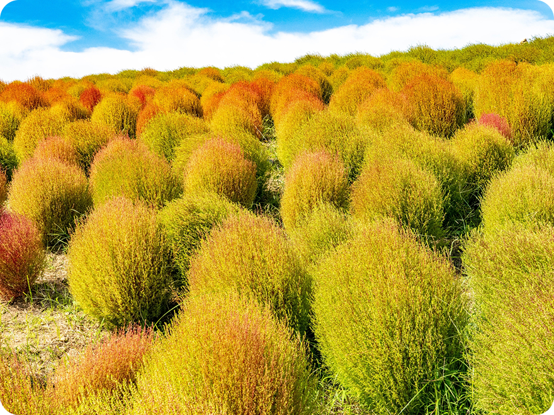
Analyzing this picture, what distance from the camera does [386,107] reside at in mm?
5637

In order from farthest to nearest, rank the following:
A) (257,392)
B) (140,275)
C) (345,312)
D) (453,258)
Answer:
(453,258) > (140,275) > (345,312) > (257,392)

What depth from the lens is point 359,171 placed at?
4.73m

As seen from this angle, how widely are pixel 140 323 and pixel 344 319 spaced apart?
163 centimetres

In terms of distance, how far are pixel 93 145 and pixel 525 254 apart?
5.57 meters

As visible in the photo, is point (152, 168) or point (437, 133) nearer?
point (152, 168)

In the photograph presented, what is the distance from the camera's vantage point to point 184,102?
7.43m

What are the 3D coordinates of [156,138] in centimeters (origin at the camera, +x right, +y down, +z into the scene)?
(-163, -93, 581)

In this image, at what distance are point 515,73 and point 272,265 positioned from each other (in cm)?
651

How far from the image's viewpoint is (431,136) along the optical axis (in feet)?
17.4

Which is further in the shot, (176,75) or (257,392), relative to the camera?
(176,75)

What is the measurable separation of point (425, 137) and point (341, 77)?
4974 mm

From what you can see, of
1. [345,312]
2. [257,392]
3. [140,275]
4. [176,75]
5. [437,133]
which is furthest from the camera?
[176,75]

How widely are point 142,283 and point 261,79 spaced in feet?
21.9

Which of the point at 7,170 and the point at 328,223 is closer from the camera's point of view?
the point at 328,223

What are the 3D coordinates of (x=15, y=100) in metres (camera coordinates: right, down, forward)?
(-5.09, -2.08, 8.38)

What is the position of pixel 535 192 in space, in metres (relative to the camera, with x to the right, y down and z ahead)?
(2.05, -0.12, 3.42)

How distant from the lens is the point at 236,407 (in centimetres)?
165

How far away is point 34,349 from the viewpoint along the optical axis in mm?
2959

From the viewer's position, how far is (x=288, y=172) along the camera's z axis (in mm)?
4449

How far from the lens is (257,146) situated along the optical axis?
560 centimetres

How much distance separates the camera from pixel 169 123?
5957 mm

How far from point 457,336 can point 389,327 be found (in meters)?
0.48
